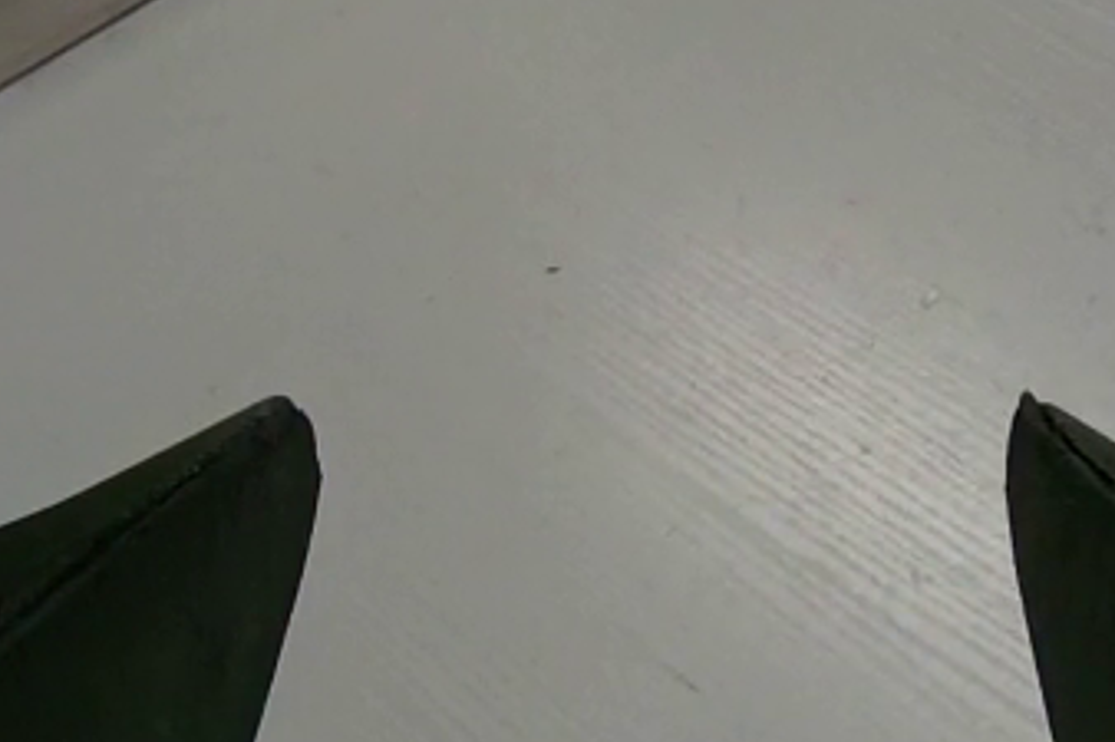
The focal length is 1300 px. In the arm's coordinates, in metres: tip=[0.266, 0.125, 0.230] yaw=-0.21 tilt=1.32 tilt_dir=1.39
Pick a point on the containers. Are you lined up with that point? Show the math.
Containers: at (21, 41)
Going straight down, the gripper lands at: (777, 686)
Error right in the picture: about -0.263 m
Error up in the picture: about 0.219 m
Picture right, in the arm's axes = (cos(yaw), sin(yaw)) = (cos(-0.21), sin(-0.21)) = (0.978, -0.208)
Picture up, in the arm's axes = (-sin(yaw), cos(yaw)) = (0.208, 0.978)
Move = error right * picture right + error up * picture up = -0.263 * (0.978, -0.208) + 0.219 * (0.208, 0.978) = (-0.212, 0.269) m
Target = tip + move = (0.266, 0.125) + (-0.212, 0.269) = (0.054, 0.394) m
Distance to move = sqrt((-0.212)^2 + 0.269^2) = 0.342 m
Lined up (within 0.02 m)? 0.342 >= 0.02, so no
